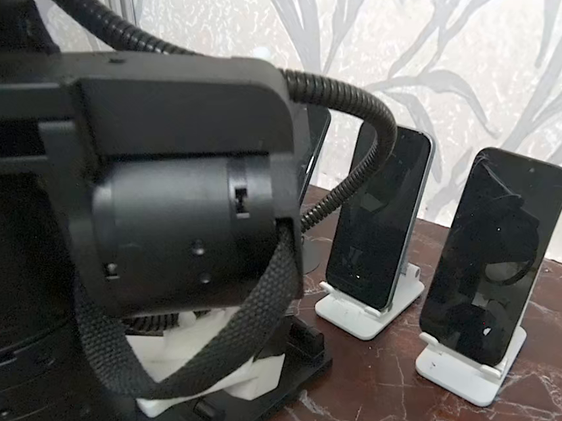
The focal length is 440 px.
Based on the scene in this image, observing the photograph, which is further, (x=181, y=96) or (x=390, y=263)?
(x=390, y=263)

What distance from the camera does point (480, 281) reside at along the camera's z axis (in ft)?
1.028

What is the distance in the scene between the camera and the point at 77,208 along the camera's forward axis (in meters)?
0.121

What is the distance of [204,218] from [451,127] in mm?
530

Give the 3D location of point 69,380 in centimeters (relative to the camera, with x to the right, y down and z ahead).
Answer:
(-6.7, 5.3, 15.4)

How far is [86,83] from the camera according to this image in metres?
0.119

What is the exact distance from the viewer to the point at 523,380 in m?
0.328

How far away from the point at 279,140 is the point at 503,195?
0.248 meters

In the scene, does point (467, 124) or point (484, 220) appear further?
point (467, 124)

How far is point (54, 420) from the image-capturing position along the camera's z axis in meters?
0.154

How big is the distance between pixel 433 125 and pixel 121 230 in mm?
545

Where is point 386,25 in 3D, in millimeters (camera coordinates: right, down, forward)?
(145, -226, 597)

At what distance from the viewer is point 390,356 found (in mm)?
360

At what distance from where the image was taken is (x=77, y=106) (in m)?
0.118

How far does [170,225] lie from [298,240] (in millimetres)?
33

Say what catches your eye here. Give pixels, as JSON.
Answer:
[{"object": "empty black phone stand", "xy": [277, 383]}]

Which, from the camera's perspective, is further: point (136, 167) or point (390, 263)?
point (390, 263)

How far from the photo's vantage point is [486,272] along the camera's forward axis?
31.1cm
